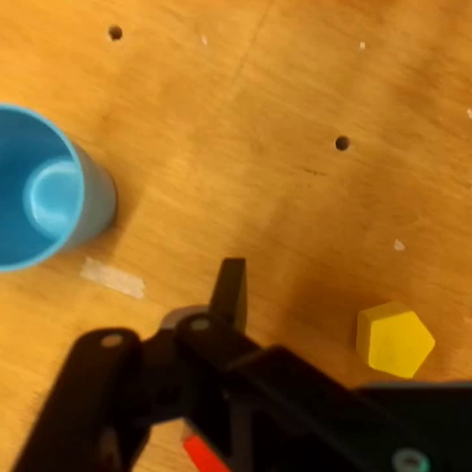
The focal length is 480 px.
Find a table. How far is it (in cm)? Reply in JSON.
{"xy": [266, 164], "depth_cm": 32.0}
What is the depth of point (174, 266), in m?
0.32
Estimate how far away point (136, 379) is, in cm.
10.4
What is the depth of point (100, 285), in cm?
31.5
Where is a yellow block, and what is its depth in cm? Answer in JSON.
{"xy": [400, 345], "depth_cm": 27.8}
